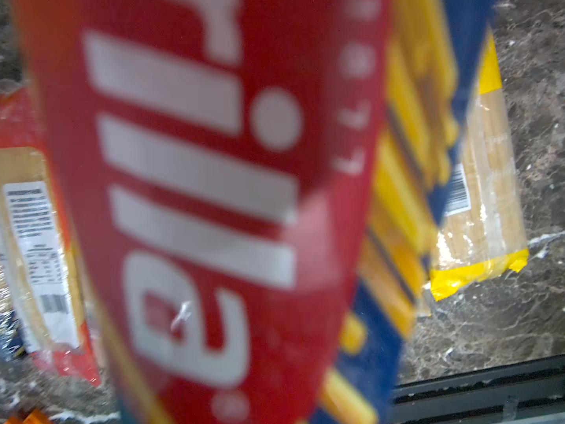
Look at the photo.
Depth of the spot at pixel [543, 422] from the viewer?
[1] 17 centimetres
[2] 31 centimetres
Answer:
[2]
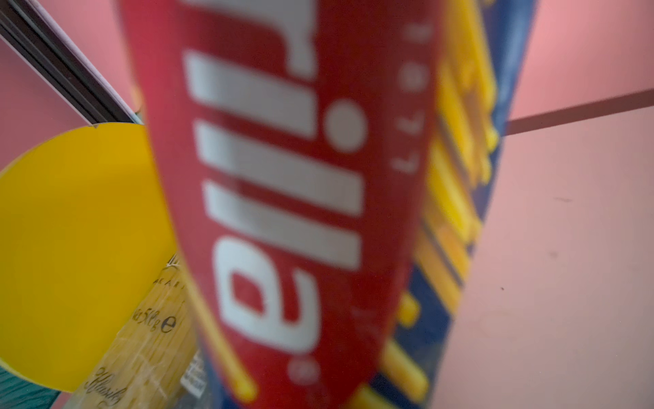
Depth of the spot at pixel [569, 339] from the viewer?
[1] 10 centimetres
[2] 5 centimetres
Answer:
[1]
